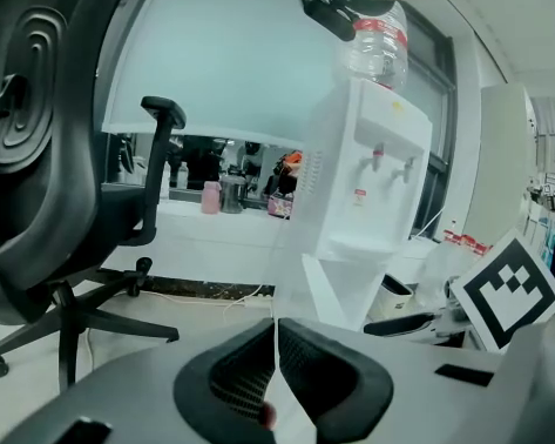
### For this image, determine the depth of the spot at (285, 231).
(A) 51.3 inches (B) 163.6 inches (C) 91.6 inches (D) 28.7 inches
D

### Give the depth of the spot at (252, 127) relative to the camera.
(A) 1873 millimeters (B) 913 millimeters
B

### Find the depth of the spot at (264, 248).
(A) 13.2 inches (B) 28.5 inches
B

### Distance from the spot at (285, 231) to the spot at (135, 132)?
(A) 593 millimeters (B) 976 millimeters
B

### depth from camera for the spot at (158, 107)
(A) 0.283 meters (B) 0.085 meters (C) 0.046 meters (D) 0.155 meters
A

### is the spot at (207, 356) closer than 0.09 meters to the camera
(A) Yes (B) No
A

